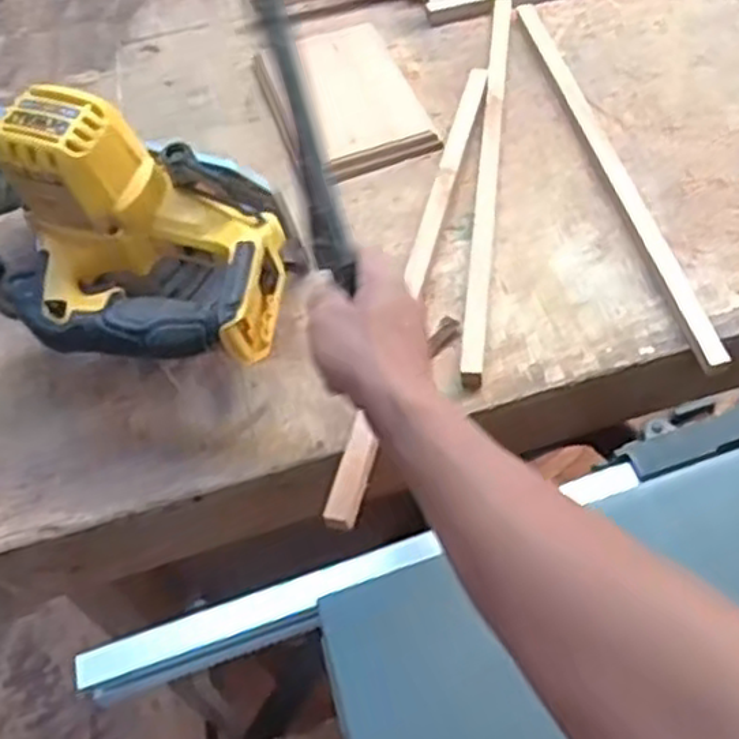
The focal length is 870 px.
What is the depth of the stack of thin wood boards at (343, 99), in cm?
88.7
